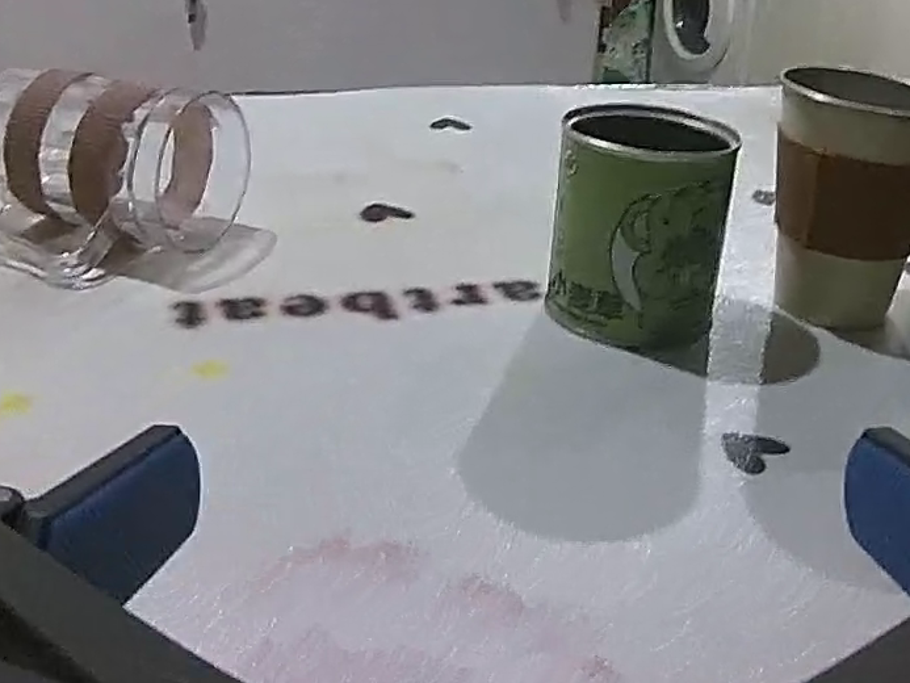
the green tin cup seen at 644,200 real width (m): 0.07
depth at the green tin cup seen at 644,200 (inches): 14
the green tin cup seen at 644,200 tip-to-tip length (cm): 10
